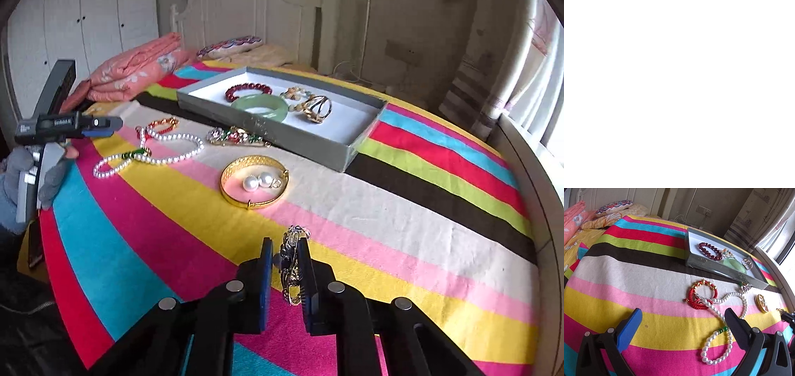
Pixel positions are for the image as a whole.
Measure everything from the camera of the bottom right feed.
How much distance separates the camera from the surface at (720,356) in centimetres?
10.2 cm.
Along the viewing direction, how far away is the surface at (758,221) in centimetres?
53.6 cm.
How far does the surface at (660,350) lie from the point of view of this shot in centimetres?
9.4 cm.
